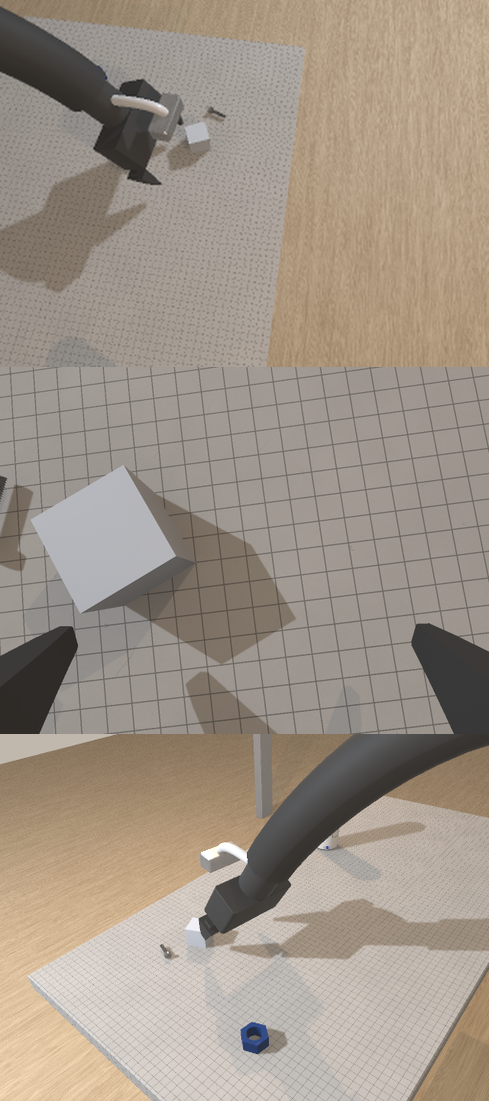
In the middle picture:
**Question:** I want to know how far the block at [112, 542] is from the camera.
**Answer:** 0.097 metres

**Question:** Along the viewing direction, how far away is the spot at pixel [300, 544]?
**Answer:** 0.128 metres

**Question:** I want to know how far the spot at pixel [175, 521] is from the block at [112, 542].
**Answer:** 0.037 metres

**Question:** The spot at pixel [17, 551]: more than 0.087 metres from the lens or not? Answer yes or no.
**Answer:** yes

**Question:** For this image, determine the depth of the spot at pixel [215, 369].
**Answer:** 0.136 metres

